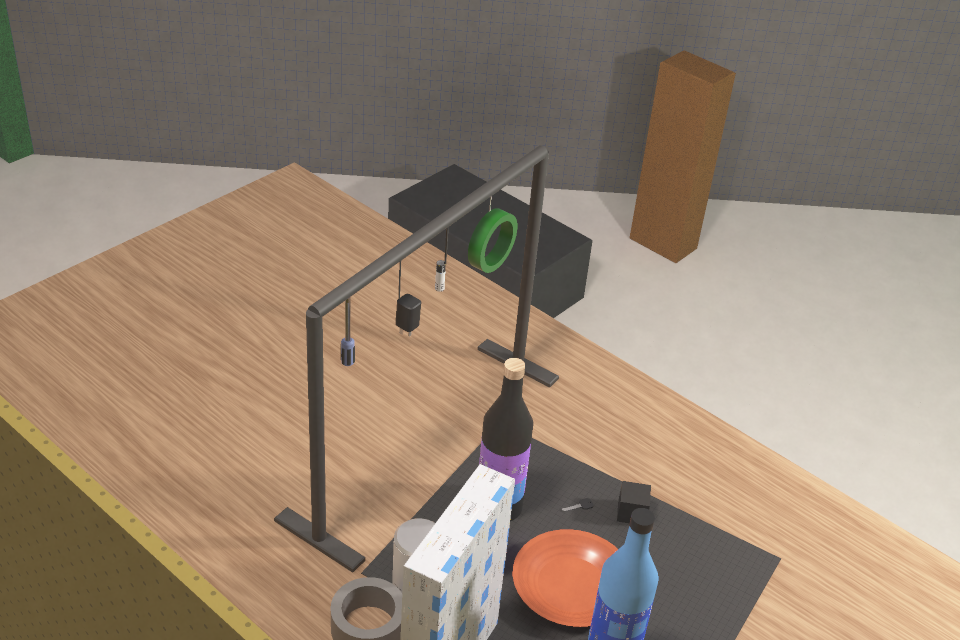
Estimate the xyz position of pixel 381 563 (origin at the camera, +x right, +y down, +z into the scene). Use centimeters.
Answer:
(-15.0, 37.0, 186.9)

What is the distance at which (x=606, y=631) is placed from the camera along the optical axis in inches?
66.03

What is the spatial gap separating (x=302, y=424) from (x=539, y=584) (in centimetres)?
50.8

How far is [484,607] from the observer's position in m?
1.695

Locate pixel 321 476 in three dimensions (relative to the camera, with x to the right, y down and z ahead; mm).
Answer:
(-231, 228, 1793)

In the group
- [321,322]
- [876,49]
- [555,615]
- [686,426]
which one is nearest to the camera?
[321,322]

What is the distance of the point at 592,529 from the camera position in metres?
1.951

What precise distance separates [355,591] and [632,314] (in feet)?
7.439

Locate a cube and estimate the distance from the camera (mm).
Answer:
[632,499], 1943 mm

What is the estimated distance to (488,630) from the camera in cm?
176.3

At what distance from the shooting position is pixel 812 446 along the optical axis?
3.493m

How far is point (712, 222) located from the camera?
4.340 m

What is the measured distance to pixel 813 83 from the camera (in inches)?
163.65

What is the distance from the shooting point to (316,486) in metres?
1.803

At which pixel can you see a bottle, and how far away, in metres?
(627, 585), 1.615 metres

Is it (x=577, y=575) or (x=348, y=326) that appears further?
(x=577, y=575)

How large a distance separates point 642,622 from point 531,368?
0.658m

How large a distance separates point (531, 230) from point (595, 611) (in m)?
0.658

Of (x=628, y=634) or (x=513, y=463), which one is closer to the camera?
(x=628, y=634)
